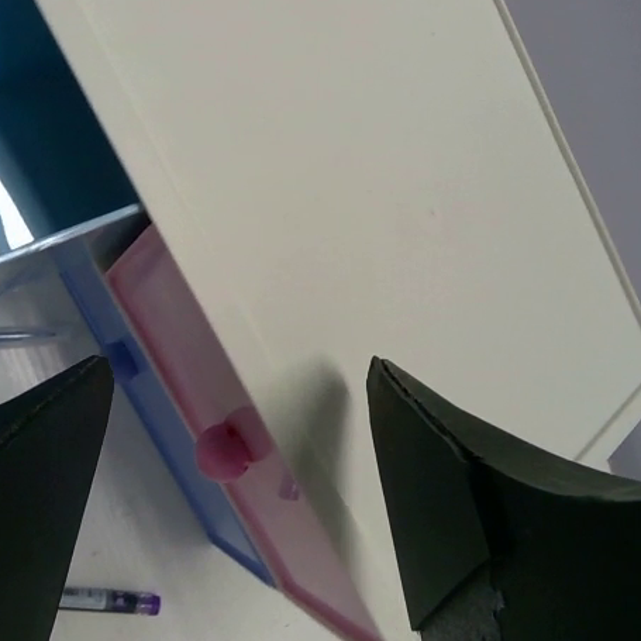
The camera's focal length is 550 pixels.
Q: can u tell if the purple pen is left or right of gripper
A. right B. left
A: B
Q: If I'm looking through this camera, how far away is the purple pen?
A. 10.4 inches B. 6.5 inches
A: A
Q: Give me the range from the camera to the pink drawer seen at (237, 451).
A. 14.3 inches B. 7.0 inches
A: B
